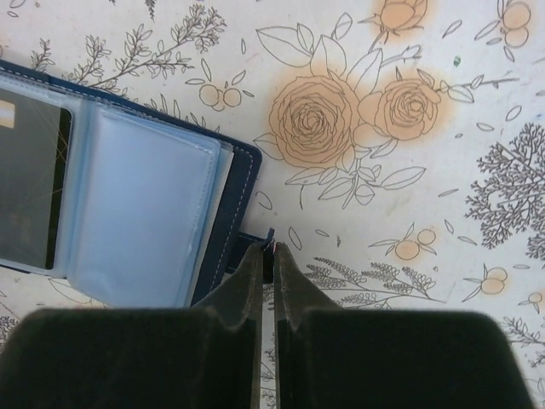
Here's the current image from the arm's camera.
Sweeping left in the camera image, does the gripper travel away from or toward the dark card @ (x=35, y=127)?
toward
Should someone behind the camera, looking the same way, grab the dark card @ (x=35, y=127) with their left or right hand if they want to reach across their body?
right
